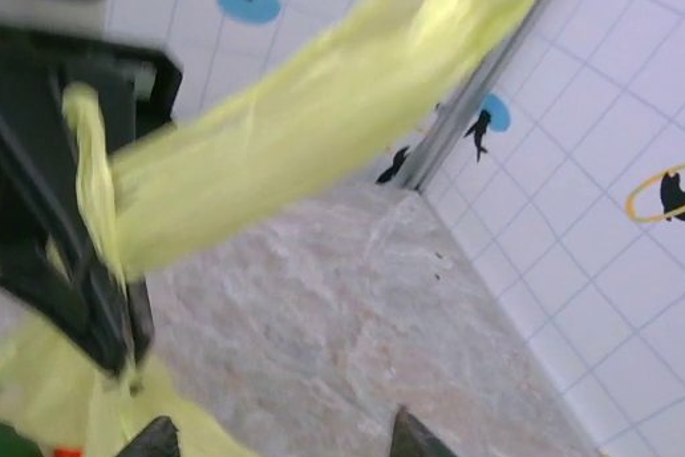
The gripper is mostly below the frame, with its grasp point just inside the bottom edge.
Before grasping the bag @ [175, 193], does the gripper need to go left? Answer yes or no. Yes.
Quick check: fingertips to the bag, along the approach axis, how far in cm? 5 centimetres.
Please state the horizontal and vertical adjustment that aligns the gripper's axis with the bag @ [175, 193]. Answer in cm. Left by 3 centimetres, then up by 3 centimetres.
